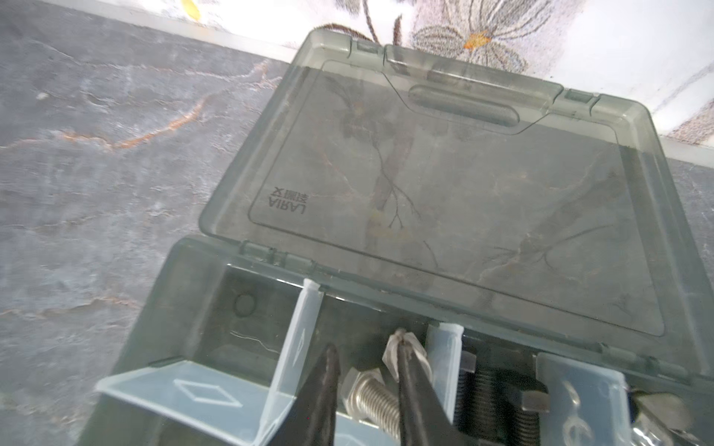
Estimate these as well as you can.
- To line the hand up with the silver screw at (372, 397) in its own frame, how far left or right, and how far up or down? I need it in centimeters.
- right by 0.5 centimeters, down by 5.0 centimeters
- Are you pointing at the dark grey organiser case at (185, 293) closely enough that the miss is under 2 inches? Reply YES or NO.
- NO
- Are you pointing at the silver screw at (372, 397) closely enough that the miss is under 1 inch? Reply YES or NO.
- NO
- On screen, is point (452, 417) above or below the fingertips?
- below
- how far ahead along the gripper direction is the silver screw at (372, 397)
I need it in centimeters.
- 1.5 centimeters
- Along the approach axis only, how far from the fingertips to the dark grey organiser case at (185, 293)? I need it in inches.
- 2.0 inches
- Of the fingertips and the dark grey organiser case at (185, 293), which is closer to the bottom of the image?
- the fingertips
